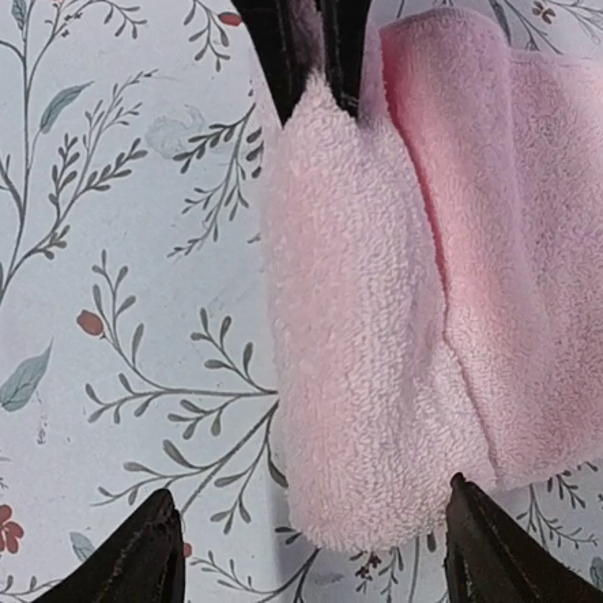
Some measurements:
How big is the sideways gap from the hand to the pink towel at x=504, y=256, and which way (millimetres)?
60 millimetres to the right
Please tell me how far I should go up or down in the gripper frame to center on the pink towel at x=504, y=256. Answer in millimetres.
34 millimetres up
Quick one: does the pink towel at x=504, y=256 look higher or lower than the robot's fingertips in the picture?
higher
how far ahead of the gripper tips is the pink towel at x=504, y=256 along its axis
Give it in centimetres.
approximately 6.3 centimetres
